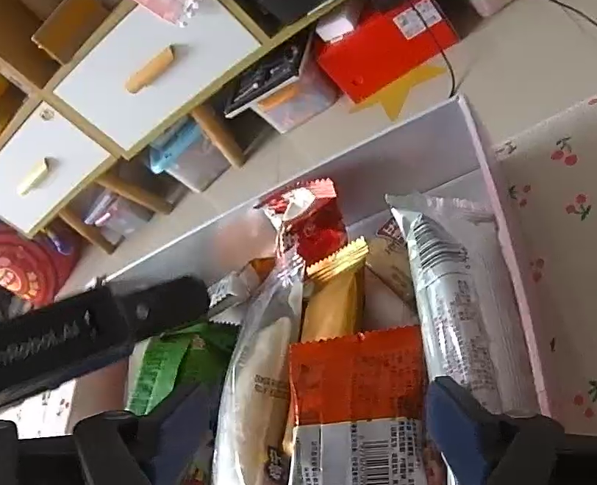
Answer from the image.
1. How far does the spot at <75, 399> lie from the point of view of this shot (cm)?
That's 29.1 centimeters.
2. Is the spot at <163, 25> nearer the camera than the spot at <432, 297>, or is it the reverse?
The nearer one is the spot at <432, 297>.
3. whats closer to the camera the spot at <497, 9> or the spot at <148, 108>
The spot at <497, 9>, it seems.
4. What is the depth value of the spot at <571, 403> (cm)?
16.9 centimeters from the camera.
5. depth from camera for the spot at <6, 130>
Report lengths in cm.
101.1 centimeters or so.
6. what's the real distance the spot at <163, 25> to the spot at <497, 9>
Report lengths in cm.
approx 56.8 centimeters
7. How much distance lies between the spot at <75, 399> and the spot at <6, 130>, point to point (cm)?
The distance is about 92.2 centimeters.
